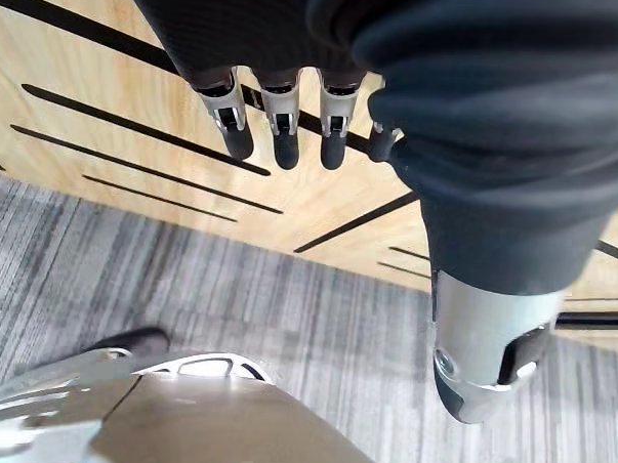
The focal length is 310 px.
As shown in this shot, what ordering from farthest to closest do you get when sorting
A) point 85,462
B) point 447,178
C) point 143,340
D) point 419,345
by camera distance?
point 419,345 > point 143,340 > point 85,462 > point 447,178

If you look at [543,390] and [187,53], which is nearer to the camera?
[187,53]

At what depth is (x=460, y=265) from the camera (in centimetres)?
7.1

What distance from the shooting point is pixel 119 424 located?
159 millimetres

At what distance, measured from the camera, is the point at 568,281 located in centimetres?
6.6

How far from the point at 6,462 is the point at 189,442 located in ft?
0.316

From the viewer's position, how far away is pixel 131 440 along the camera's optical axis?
0.144m

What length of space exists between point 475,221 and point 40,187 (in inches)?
29.18

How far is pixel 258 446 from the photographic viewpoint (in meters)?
0.138

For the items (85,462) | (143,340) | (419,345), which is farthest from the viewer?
(419,345)

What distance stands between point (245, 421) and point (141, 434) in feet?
0.157

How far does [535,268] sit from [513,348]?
26mm

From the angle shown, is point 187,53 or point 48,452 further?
point 48,452

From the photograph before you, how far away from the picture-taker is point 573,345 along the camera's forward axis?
0.960m

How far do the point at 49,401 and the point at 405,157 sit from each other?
0.256 m

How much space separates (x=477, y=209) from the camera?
0.195 feet

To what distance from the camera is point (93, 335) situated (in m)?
0.542

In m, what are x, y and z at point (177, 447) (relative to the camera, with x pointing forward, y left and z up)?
(0.135, 0.057, -0.095)

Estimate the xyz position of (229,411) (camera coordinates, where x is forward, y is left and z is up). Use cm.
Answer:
(16.7, 4.3, -9.7)

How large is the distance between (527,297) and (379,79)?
0.504 feet

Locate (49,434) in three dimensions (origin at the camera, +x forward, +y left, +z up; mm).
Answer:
(157, 131, -103)

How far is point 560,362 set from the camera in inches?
36.64

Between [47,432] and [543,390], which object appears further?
[543,390]
